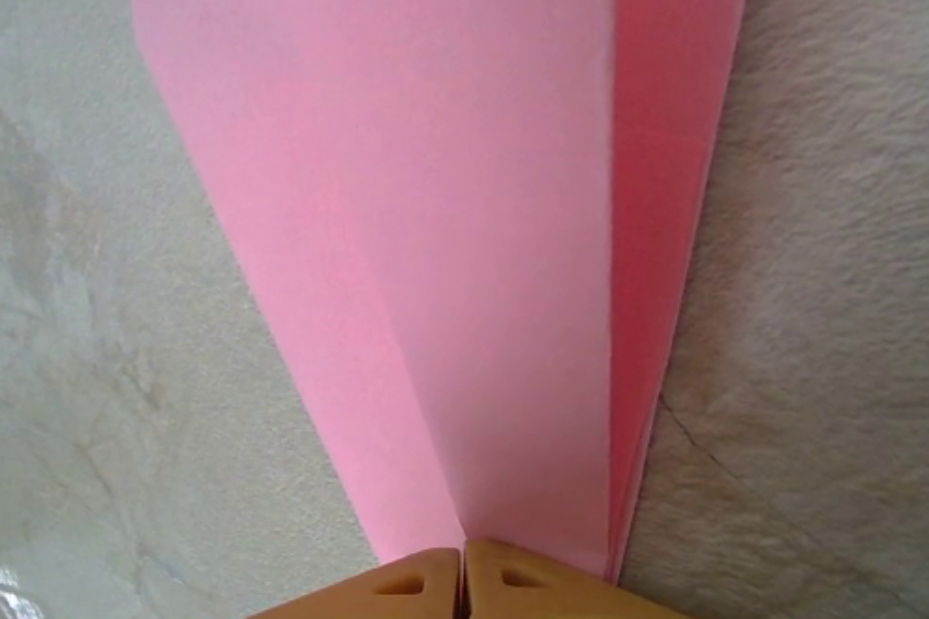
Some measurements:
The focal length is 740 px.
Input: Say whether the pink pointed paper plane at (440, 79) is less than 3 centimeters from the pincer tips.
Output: No
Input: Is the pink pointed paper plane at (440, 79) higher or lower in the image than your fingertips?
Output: Higher
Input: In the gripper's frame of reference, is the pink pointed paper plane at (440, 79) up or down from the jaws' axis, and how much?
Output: Up by 5.9 centimeters
